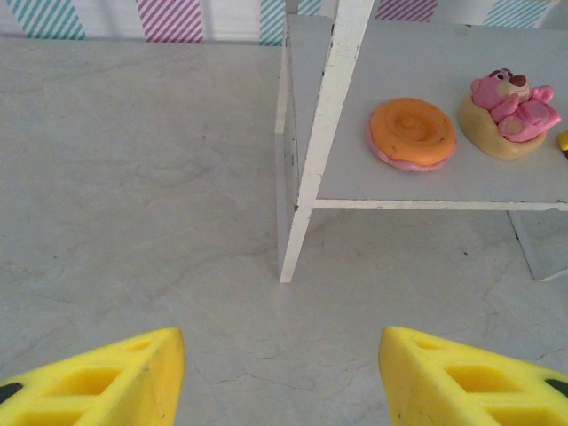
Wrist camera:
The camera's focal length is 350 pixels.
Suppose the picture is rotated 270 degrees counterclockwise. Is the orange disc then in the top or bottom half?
bottom
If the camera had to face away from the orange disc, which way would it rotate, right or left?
left
